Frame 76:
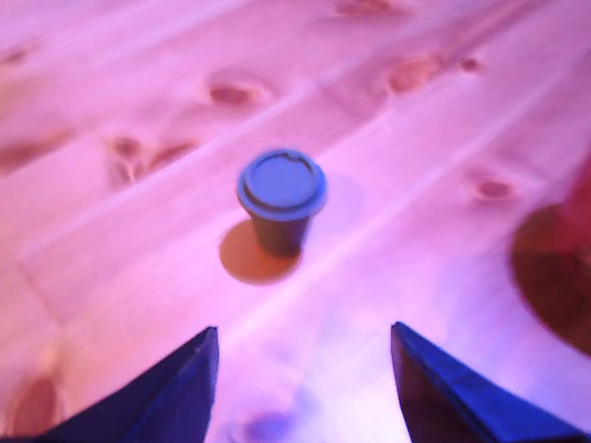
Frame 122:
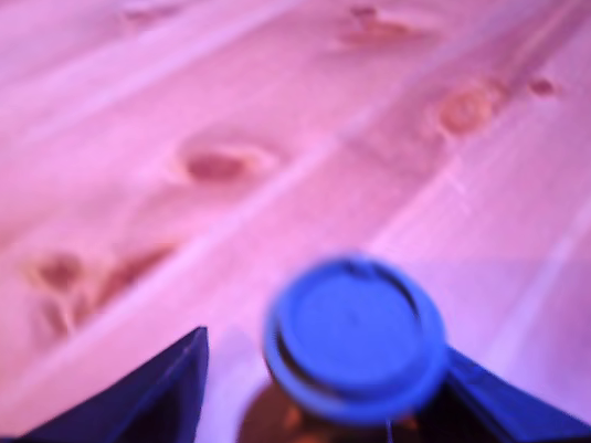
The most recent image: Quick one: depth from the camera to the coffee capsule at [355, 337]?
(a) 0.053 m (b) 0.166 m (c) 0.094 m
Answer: c
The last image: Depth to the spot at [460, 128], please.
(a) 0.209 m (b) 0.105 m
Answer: a
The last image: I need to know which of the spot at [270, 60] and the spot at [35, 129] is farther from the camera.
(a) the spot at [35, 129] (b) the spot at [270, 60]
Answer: b
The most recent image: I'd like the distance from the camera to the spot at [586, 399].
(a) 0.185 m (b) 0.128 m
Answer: b
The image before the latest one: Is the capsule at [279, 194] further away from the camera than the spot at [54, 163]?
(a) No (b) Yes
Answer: a
